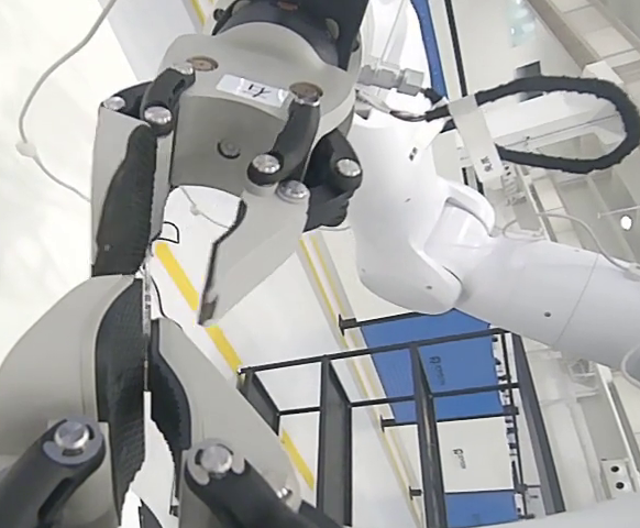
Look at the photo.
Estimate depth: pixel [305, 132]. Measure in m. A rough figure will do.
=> 0.18
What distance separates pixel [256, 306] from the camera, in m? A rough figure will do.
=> 2.74
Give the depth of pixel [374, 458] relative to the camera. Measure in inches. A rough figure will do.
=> 154
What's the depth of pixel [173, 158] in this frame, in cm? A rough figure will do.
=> 20
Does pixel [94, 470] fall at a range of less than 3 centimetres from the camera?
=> no
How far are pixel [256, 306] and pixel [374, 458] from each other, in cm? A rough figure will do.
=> 180
